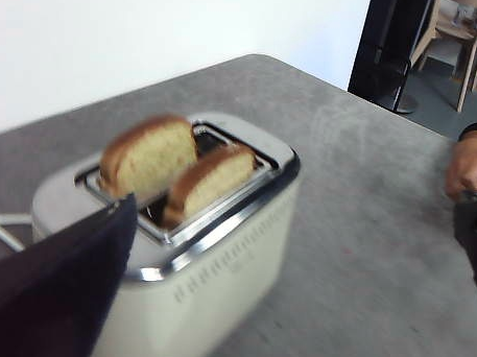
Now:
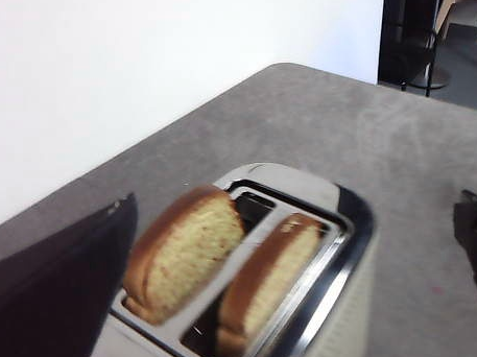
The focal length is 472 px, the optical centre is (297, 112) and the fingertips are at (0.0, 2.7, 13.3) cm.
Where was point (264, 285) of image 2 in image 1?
[205, 181]
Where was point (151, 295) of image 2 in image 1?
[119, 180]
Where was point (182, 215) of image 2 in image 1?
[153, 125]
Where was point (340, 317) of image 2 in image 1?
[257, 226]
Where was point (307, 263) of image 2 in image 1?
[240, 184]
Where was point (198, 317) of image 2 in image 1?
[150, 204]
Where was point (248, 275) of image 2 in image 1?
[195, 171]
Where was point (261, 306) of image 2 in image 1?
[199, 197]
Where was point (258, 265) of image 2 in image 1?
[203, 166]
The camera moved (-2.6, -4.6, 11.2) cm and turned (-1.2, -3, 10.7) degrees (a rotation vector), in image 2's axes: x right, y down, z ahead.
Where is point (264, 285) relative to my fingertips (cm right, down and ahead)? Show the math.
Match in image 1: (205, 181)
Lens distortion: small
Corrected for the turn = (205, 181) rotated by (1.2, 3, -10.7) degrees = (244, 184)
Shift in y = 184 - 285 = -101 px
Pixels from centre = 184 - 112 = 72 px
Depth = (focal length × move down - pixels from centre × move ahead) / shift = (472 × (-4.6) - 72 × 11.2) / (-101) = (-2171.2 - 806.4) / (-101) = -2977.6 / (-101) = 29.5 cm
Right of the camera = (x - centre x) × depth / focal length = (264 - 297) × 29.5 / 472 = -2.1 cm
Down from the camera = (y - centre y) × depth / focal length = (285 - 112) × 29.5 / 472 = 10.8 cm
From the fingertips = (right, down, depth) - fingertips = (-2.1, 10.8, 29.5) - (0.0, 2.7, 13.3) = (-2.1, 8.1, 16.2) cm
Between the fingers? no
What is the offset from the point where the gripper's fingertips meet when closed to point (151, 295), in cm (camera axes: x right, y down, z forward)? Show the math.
Match in image 1: (119, 180)
Lens distortion: small
Corrected for the turn = (119, 180) rotated by (1.2, 3, -10.7) degrees = (161, 198)
Shift in y = 198 - 295 = -97 px
Pixels from centre = 198 - 112 = 86 px
Depth = (focal length × move down - pixels from centre × move ahead) / shift = (472 × (-4.6) - 86 × 11.2) / (-97) = (-2171.2 - 963.2) / (-97) = -3134.4 / (-97) = 32.3 cm
Right of the camera = (x - centre x) × depth / focal length = (151 - 297) × 32.3 / 472 = -10.0 cm
Down from the camera = (y - centre y) × depth / focal length = (295 - 112) × 32.3 / 472 = 12.5 cm
From the fingertips = (right, down, depth) - fingertips = (-10.0, 12.5, 32.3) - (0.0, 2.7, 13.3) = (-10.0, 9.8, 19.0) cm
Between the fingers? no
